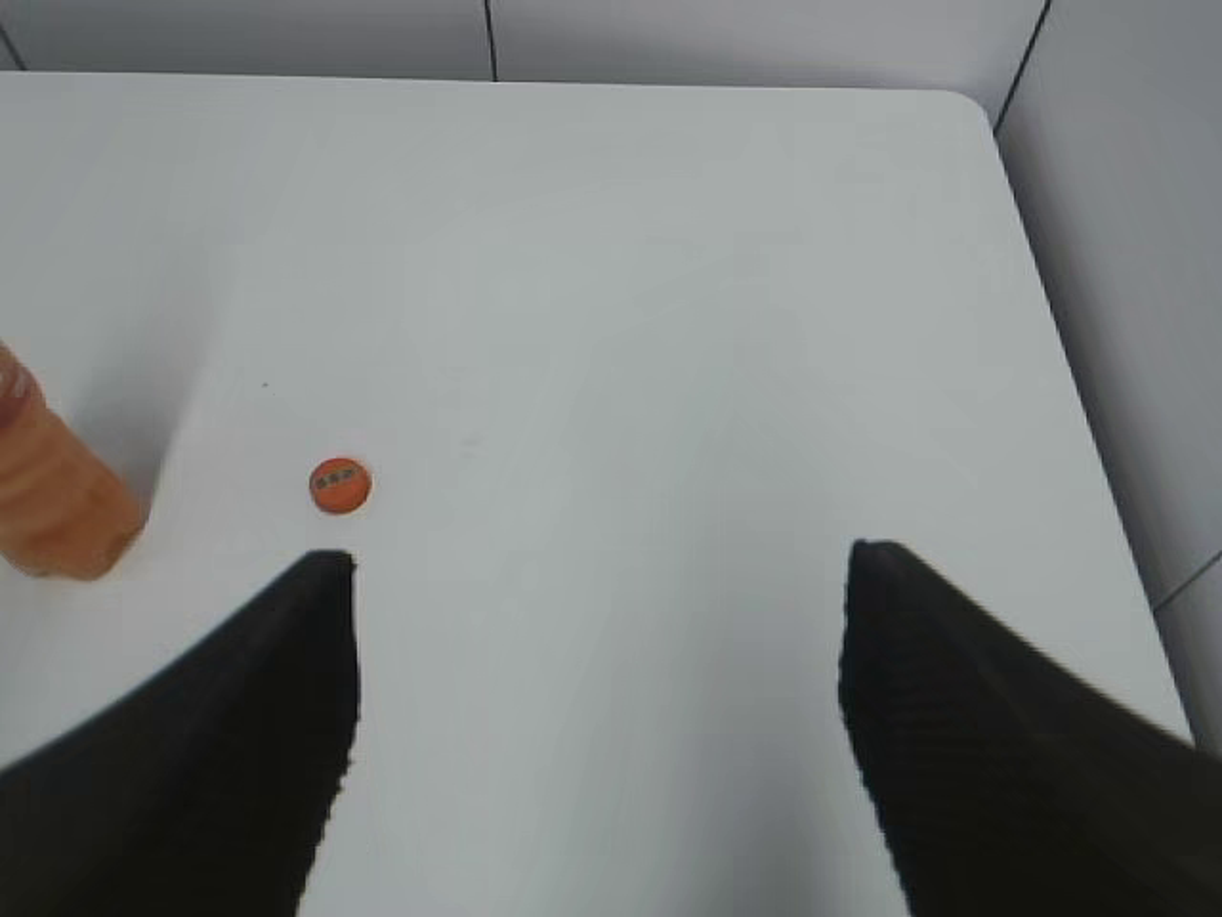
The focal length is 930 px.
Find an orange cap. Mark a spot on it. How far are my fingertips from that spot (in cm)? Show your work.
Where the fingertips would meet: pixel (607, 620), depth ≈ 12.1 cm
Orange cap: pixel (340, 486), depth ≈ 48.4 cm
Ahead = object depth − fingertip depth = 48.4 − 12.1 = 36.3 cm
Right of the fingertips ≈ -14.1 cm
Down from the fingertips ≈ 0.7 cm
Distance = √(ahead² + right² + down²) = √(36.3² + (-14.1)² + 0.7²) = 38.9 cm
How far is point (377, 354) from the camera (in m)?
0.547
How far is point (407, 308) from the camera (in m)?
0.566
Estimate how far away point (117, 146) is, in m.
0.646
